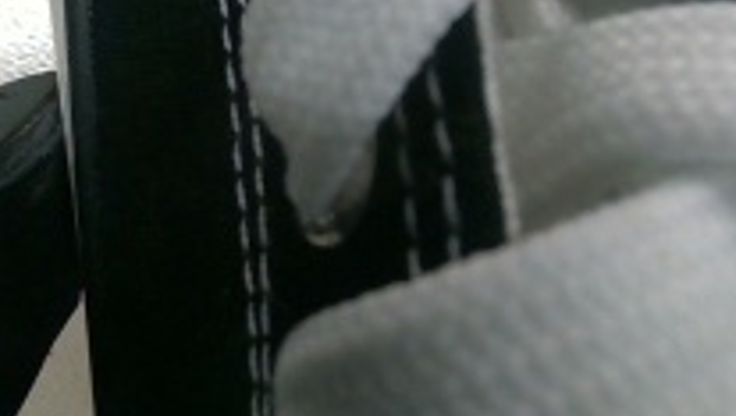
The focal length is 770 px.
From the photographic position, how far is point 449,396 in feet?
0.18

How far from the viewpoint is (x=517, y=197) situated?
57mm

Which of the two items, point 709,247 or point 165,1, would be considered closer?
point 709,247

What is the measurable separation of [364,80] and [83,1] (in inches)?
1.62

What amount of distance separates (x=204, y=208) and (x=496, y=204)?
3.4cm

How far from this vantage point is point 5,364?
0.08 m

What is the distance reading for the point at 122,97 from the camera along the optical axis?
8.2 centimetres

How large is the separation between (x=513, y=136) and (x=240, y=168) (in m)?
0.03

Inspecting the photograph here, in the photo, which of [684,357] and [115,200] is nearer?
[684,357]

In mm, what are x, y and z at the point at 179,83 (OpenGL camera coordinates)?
(-19, 13, -78)

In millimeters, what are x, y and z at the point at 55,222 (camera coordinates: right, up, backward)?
(-36, -2, -89)

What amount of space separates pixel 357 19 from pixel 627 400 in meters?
0.03

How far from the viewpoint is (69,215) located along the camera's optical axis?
91 mm

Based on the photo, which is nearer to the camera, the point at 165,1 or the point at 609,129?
the point at 609,129

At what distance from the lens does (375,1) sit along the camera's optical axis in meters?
0.06

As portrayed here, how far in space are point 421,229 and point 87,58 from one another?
0.150 ft

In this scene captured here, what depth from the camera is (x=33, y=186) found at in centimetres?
8.5

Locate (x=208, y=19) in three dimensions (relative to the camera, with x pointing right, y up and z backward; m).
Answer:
(-0.016, 0.019, -0.076)

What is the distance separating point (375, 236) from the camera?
0.206 feet

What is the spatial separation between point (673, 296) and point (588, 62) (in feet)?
0.06

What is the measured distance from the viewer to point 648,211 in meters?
0.05
